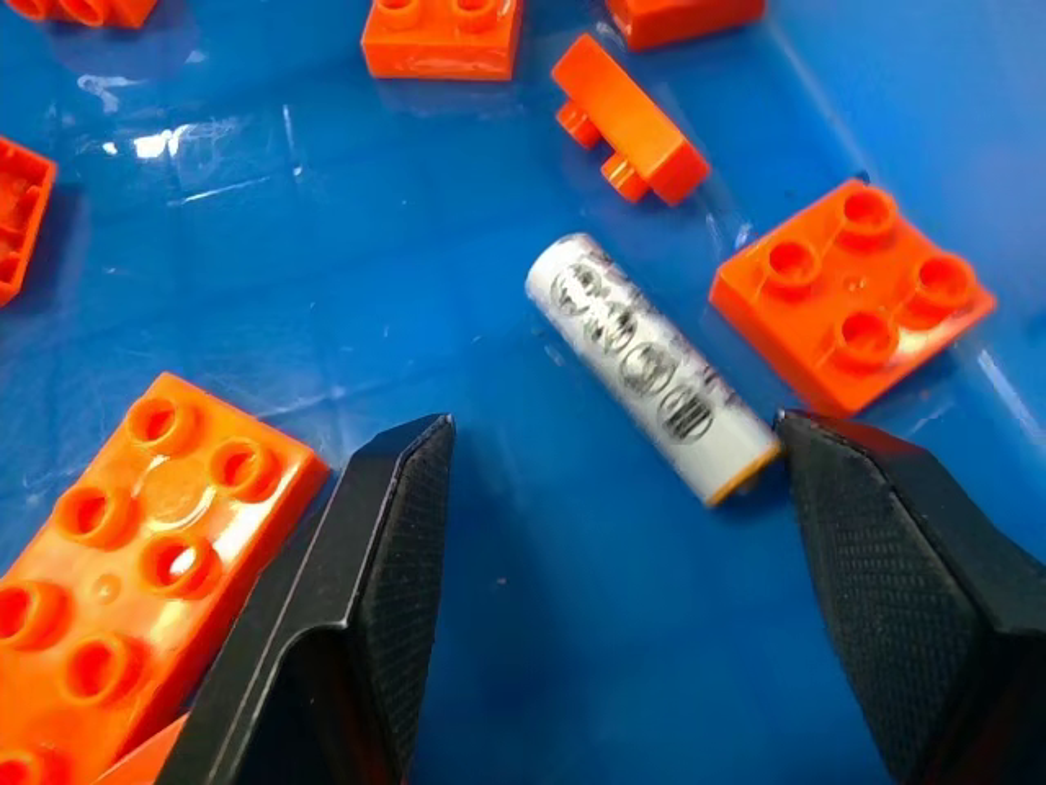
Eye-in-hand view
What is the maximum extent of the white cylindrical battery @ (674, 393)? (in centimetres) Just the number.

4.7

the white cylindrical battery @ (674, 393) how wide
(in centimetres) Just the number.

1.4

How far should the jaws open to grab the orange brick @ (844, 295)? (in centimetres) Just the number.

3.2

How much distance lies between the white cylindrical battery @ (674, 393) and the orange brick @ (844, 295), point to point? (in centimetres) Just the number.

3.3

